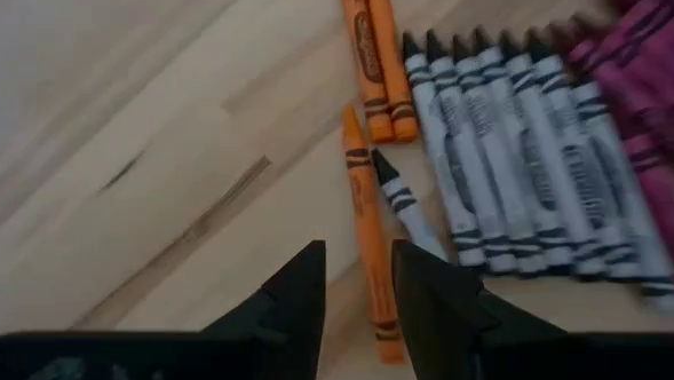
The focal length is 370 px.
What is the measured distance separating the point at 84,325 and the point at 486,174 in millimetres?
166

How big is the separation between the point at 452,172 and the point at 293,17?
0.296 ft

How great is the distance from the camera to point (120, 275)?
146 millimetres

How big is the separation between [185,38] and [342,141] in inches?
3.22

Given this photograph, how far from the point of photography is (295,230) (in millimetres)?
141

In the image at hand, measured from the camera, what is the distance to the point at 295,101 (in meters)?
0.15

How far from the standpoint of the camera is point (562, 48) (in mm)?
136

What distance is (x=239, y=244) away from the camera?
143 millimetres

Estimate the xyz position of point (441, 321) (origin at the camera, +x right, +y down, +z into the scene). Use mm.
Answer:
(20, 26, 72)

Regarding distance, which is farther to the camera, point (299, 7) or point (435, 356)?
point (299, 7)

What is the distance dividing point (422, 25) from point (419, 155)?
0.172 ft

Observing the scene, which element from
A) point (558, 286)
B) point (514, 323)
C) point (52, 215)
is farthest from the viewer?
point (52, 215)

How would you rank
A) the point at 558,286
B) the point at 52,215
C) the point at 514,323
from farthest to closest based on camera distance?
the point at 52,215
the point at 558,286
the point at 514,323

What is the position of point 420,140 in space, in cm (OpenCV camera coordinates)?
(3.1, -1.8, 13.9)

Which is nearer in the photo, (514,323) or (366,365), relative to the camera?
(514,323)

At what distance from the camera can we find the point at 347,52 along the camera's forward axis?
149 mm

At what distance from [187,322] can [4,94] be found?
133mm

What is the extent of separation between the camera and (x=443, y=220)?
135mm

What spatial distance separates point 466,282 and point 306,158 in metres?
0.08

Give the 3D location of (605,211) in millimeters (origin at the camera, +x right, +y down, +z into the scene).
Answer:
(90, 7, 124)

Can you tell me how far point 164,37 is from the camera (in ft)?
0.52

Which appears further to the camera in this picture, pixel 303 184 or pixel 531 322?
pixel 303 184

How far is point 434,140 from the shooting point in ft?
0.44
